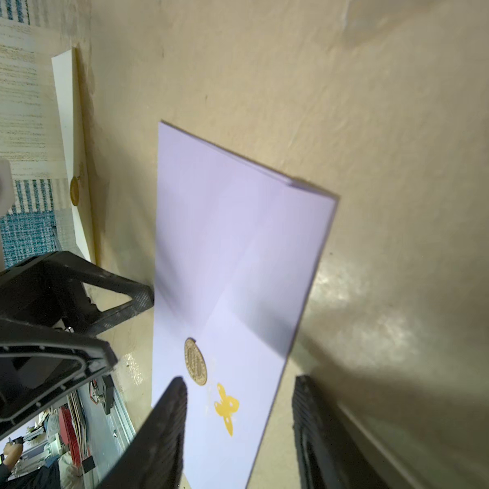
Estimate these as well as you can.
From fingertips to the purple envelope, what's the distance? -> 6 cm.
sideways offset the gold seal at (194, 360) vs gripper -> 3 cm left.
How far does the TCP still need to travel forward to reach the level of the gold seal at (194, 360)? -> 5 cm.
